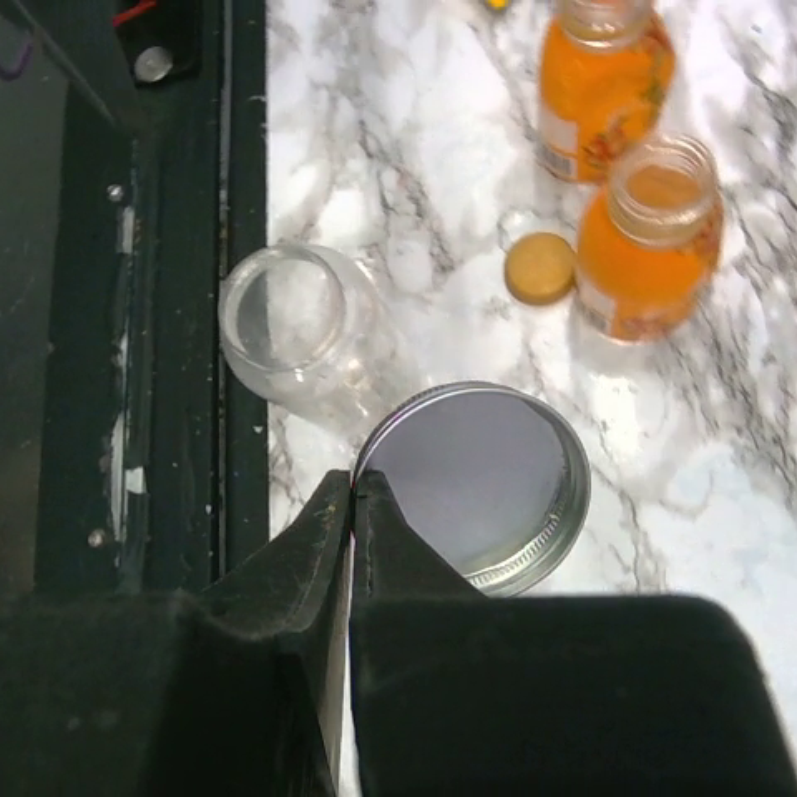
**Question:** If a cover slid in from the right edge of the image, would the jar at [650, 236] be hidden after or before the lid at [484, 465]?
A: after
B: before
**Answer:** B

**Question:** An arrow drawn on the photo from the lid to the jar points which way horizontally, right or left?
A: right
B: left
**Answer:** A

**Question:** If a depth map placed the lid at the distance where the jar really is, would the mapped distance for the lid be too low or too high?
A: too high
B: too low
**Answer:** A

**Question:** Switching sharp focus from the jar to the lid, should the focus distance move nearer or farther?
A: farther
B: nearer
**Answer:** B

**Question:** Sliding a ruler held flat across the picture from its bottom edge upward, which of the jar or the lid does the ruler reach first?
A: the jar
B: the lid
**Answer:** B

